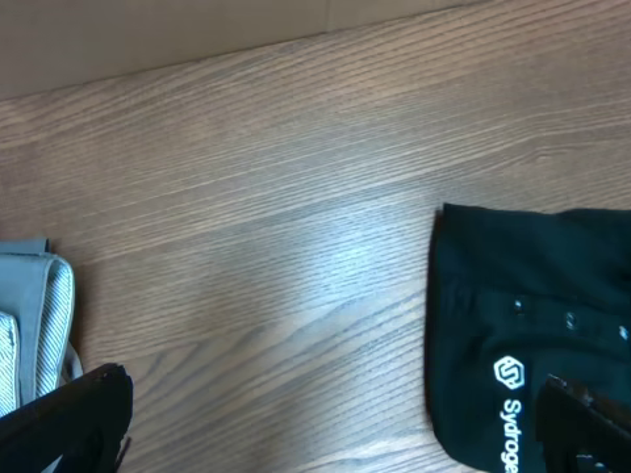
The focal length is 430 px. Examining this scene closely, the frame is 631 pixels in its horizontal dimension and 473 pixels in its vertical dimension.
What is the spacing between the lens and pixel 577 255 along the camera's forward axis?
351 mm

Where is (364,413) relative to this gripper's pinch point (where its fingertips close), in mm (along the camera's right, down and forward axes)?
(38, 117, 266)

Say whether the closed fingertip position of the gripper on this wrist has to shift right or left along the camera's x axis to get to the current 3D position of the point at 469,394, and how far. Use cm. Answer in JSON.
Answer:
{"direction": "right", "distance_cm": 12.1}

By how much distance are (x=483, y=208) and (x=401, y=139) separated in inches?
3.90

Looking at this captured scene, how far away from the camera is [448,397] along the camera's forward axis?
344 millimetres

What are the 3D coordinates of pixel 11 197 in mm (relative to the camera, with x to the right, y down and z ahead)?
(-263, -34, 381)

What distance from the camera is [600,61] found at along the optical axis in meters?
0.424

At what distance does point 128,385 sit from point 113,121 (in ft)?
1.169

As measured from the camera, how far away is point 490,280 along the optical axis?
0.358m

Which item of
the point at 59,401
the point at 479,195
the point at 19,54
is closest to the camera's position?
the point at 59,401

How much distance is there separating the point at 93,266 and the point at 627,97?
1.767ft

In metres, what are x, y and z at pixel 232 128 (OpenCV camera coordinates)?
(-0.076, -0.100, 0.398)

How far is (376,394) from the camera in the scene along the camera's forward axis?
363 mm

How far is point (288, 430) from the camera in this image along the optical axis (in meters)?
0.357

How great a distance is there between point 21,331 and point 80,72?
0.227 metres

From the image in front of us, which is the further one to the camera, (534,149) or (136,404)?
(534,149)

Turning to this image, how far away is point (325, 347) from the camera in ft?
1.210

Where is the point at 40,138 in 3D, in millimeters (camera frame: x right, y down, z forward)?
(-245, -87, 390)

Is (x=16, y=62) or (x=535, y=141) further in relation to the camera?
(x=535, y=141)

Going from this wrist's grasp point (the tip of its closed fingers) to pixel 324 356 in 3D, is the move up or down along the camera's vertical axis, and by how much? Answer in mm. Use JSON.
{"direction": "down", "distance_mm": 70}

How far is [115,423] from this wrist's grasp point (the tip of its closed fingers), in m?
0.046

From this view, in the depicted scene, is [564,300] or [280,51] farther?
[280,51]

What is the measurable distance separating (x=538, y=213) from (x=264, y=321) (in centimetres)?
25.8

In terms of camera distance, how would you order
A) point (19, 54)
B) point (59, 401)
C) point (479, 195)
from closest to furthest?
point (59, 401)
point (19, 54)
point (479, 195)

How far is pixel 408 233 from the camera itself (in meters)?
0.388

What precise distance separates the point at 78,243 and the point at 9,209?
66 millimetres

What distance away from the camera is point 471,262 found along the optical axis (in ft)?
1.189
